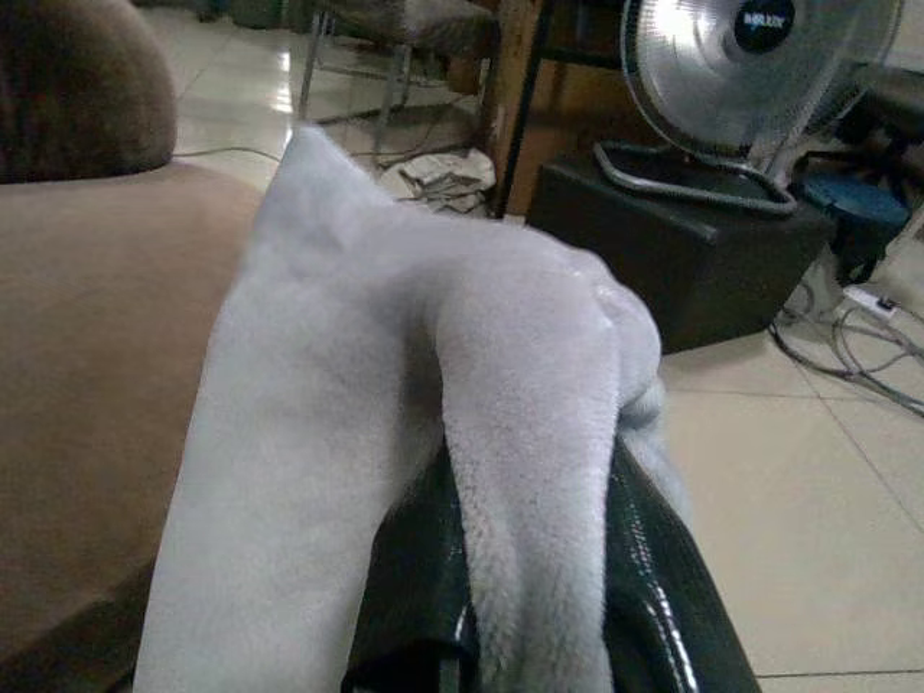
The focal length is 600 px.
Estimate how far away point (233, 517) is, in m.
0.102
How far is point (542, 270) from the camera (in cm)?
8.2
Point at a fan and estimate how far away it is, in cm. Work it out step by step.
Location: (732, 78)
Edge pixels: (624, 72), (847, 108)
Size in the image = sqrt((847 - 624)^2 + (108 - 72)^2) = 226 px
Actual size: about 40.7 cm
Distance = focal length * actual size / size in the image = 600 * 40.7 / 226 = 108.1 cm
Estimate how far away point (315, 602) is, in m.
0.091
